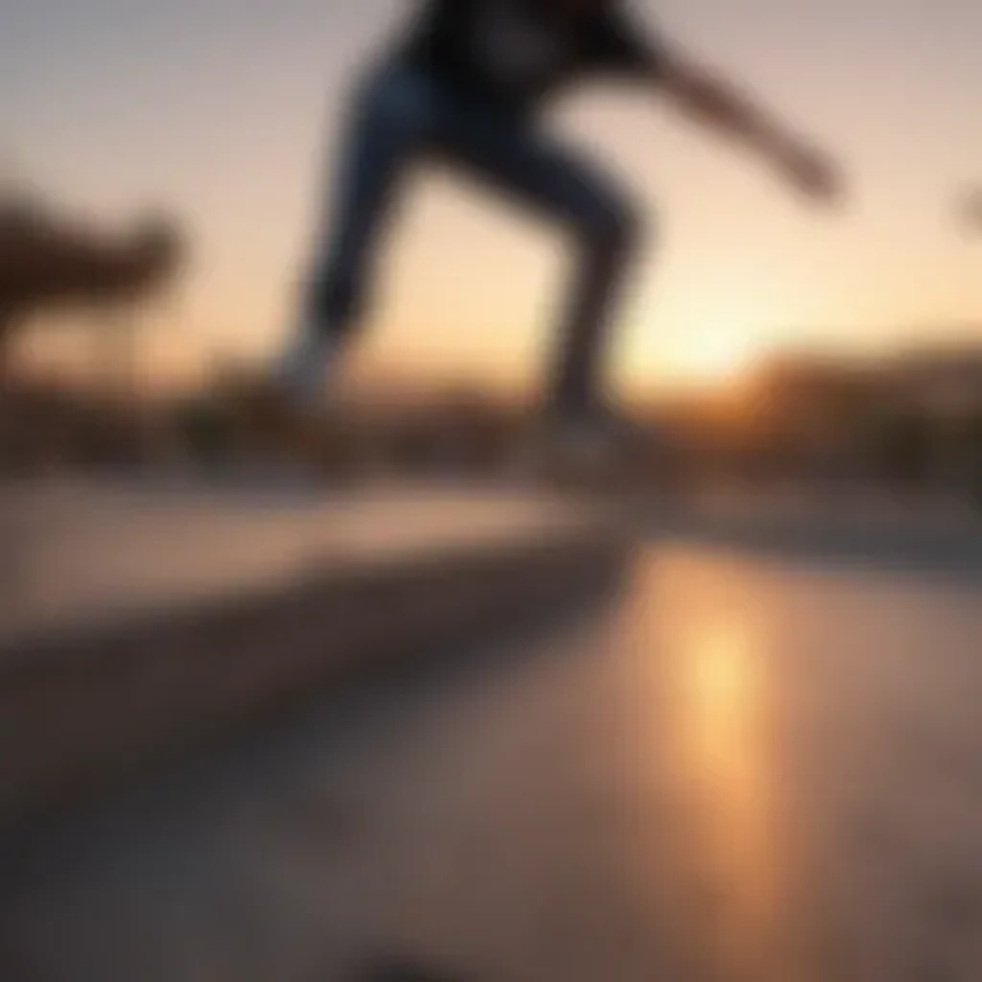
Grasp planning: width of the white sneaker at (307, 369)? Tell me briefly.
0.10 meters
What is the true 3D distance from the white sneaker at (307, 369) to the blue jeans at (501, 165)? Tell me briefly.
It's about 0.55 meters.
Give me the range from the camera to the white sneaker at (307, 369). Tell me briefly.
I'd estimate 3.75 meters.
